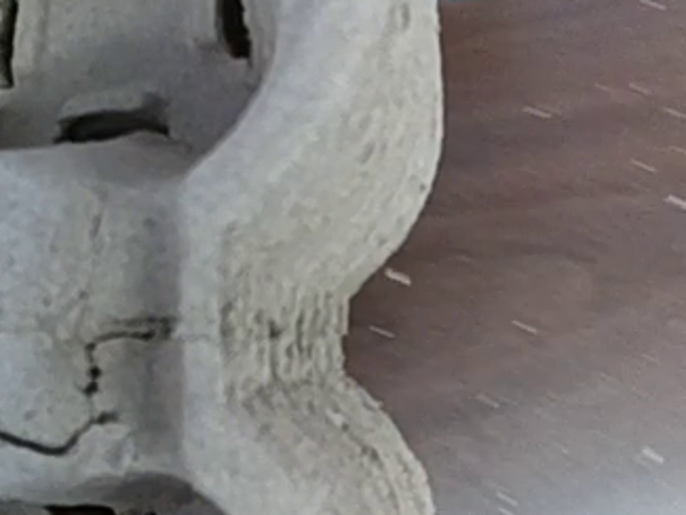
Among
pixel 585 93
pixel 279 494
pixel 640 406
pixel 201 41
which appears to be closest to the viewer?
pixel 279 494

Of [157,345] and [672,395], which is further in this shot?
[672,395]

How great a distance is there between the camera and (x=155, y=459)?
0.064m

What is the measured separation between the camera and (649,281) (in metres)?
0.268

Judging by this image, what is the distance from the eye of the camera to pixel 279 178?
0.214 feet

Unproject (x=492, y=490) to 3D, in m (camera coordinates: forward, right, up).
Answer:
(0.255, 0.057, -0.088)

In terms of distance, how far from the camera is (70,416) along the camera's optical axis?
65 mm

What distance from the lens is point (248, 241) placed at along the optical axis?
6.5cm

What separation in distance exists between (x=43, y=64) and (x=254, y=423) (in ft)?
0.281

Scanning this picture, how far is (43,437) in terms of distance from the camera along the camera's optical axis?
6.5 centimetres

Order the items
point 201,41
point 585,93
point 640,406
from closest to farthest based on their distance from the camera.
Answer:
point 201,41
point 640,406
point 585,93

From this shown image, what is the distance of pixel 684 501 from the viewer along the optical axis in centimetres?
25.2

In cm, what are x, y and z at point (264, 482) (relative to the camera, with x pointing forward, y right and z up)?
(6.3, -0.7, -2.1)

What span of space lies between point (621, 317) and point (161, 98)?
0.701 ft

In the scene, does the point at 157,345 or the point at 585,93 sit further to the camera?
the point at 585,93

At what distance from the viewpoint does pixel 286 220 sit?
6.8 centimetres

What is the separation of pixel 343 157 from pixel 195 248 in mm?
18

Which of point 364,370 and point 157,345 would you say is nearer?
point 157,345

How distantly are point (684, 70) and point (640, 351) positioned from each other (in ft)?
0.417

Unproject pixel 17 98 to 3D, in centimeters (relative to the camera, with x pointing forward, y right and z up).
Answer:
(11.4, -5.7, 2.9)

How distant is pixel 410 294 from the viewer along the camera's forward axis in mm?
269

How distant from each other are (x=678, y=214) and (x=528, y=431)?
0.360 ft

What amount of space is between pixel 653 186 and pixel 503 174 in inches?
2.56
